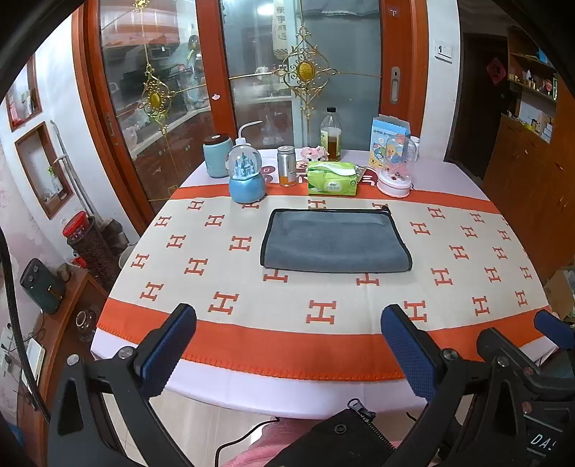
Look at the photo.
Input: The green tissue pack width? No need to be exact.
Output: ~0.13 meters
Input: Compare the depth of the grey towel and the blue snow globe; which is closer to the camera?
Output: the grey towel
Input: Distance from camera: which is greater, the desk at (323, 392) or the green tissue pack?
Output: the green tissue pack
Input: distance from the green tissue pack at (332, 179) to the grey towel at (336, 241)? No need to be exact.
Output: ~0.20 meters
